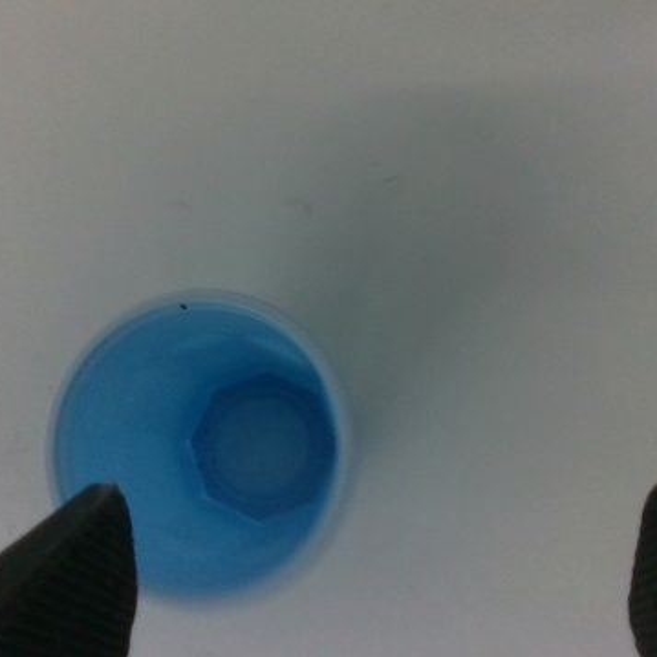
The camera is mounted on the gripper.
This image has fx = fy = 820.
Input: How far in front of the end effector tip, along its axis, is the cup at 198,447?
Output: About 0.134m, forward only.
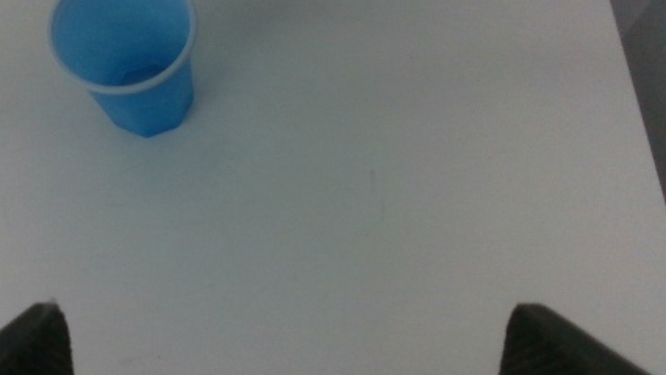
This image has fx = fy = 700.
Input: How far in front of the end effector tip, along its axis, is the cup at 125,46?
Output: About 0.301m, forward only.
